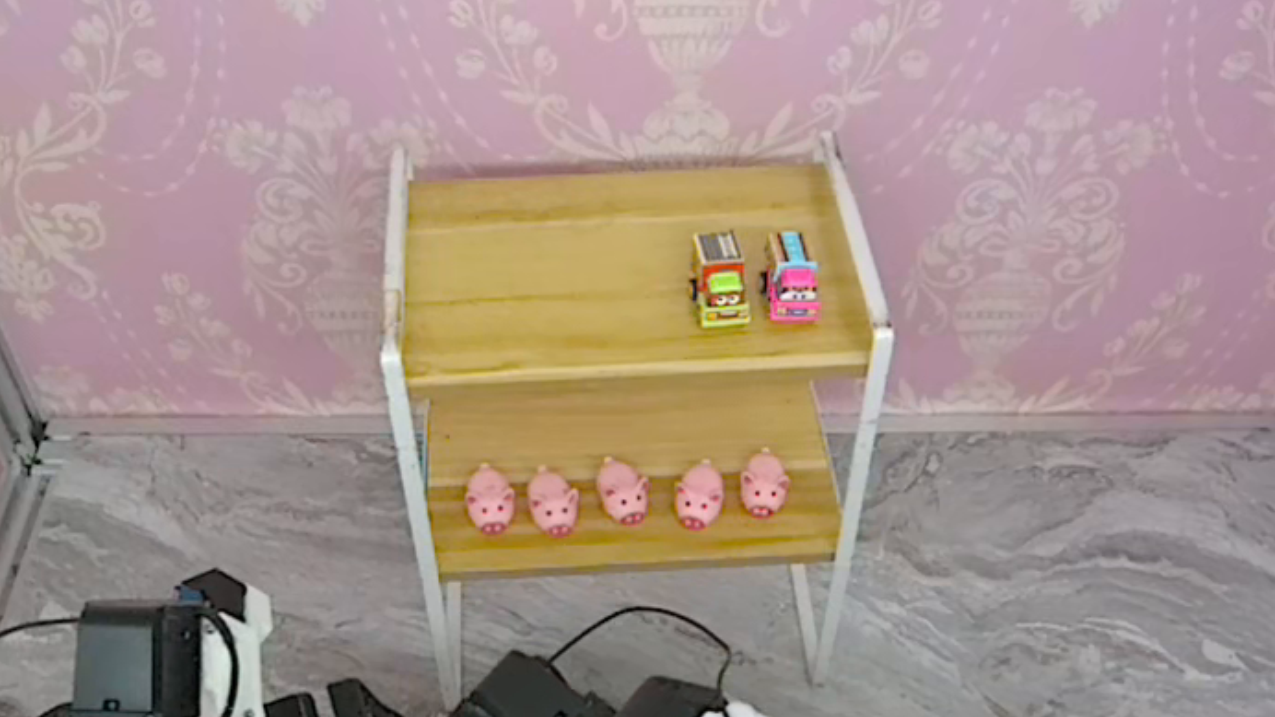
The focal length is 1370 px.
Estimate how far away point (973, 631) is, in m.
1.10
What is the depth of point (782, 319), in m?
0.82
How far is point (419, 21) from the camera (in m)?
0.97
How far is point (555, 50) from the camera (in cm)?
99.2
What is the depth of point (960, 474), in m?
1.21
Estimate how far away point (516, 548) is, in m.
0.94
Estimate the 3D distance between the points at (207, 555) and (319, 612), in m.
0.12
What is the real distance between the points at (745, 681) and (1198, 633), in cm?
36.8
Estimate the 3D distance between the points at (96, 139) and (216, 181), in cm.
9.2
